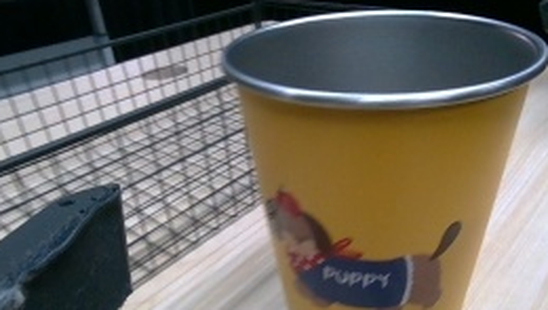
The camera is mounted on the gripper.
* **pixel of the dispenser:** no dispenser in view
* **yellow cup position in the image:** (382, 203)
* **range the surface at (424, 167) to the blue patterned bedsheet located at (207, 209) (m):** not in view
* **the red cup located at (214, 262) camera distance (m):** red cup not found
